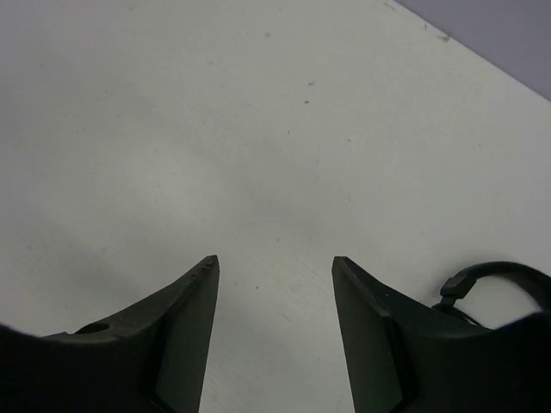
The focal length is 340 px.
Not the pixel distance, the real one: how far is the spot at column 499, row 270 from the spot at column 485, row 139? roughly 0.170 m
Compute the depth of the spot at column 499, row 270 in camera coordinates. roughly 0.350 m
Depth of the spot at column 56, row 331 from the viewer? roughly 0.337 m
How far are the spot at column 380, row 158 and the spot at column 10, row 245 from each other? roughly 0.422 m
